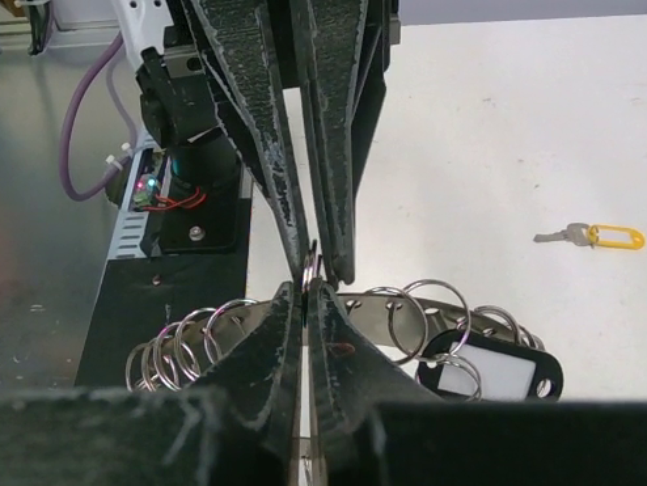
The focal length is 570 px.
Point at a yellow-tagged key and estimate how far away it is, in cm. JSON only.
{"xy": [635, 241], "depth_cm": 48.6}
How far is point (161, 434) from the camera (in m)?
0.032
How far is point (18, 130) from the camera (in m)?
0.628
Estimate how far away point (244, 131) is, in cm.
14.4
